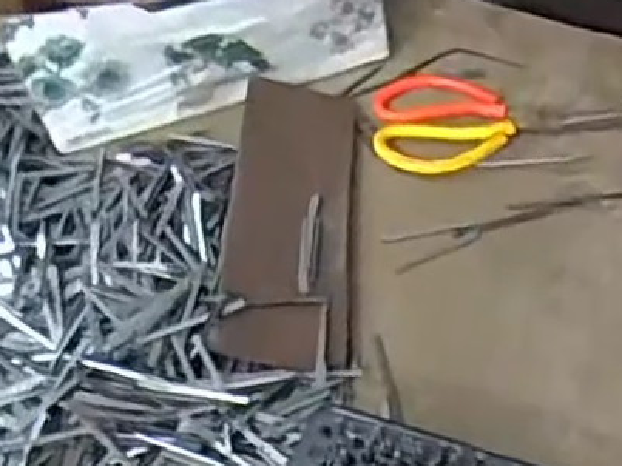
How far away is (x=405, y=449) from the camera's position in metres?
0.466

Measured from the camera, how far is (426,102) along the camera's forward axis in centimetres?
75.0

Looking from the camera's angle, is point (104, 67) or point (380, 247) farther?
point (104, 67)

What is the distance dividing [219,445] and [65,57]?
1.086ft

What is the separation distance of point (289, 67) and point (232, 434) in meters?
0.335

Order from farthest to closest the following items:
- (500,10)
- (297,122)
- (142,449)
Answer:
1. (500,10)
2. (297,122)
3. (142,449)

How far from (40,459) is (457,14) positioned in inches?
19.94

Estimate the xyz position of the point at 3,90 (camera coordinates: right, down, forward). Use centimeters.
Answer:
(-24.3, -11.2, 81.5)

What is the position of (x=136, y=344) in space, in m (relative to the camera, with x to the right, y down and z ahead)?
(-0.106, 0.070, 0.599)

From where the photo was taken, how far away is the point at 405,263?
0.657m

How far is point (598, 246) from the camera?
624 mm

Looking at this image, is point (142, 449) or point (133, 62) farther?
point (133, 62)

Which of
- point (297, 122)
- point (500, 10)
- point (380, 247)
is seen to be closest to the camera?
point (380, 247)

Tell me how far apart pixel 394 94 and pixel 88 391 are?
1.106 feet

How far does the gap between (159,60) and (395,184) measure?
20.2 cm

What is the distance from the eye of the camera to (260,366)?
0.585 meters

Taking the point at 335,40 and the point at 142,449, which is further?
the point at 335,40

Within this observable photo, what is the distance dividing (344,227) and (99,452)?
0.221 m

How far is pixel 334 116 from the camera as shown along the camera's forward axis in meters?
0.749

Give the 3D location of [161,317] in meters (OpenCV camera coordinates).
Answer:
(-0.093, 0.054, 0.612)

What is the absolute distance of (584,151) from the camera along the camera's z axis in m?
0.696

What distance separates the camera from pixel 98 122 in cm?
77.4

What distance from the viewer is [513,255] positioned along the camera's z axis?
630 millimetres
